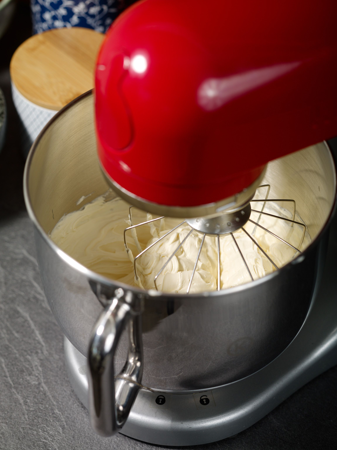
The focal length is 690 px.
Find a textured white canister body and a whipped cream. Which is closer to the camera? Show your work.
Textured white canister body: at (31, 114), depth ≈ 62.9 cm
Whipped cream: at (117, 263), depth ≈ 52.8 cm
Compare the depths: 52.8 < 62.9
Closer: whipped cream
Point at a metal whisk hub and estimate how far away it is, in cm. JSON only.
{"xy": [221, 222], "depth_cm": 41.7}
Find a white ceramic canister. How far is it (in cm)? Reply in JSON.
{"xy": [51, 74], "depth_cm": 63.8}
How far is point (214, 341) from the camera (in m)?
0.40
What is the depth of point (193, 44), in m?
0.33
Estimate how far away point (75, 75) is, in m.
0.64
